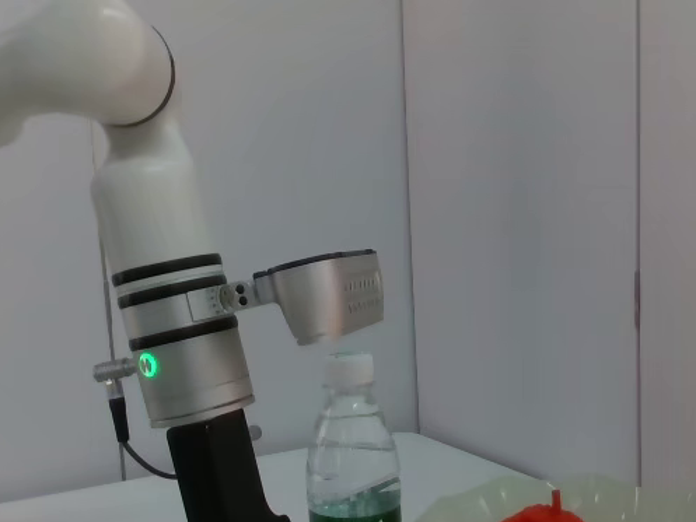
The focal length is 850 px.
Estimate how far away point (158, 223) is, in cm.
43.3
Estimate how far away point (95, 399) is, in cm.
92.3
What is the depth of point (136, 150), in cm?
43.6
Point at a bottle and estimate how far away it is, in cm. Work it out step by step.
Position in the image: (352, 461)
Edges: (309, 499), (400, 495)
Apparent size = √((400 − 309)² + (499 − 495)²) = 91 px
True size ≈ 5.7 cm
Distance = focal length × true size ÷ apparent size = 850 × 5.7 ÷ 91 = 53.2 cm
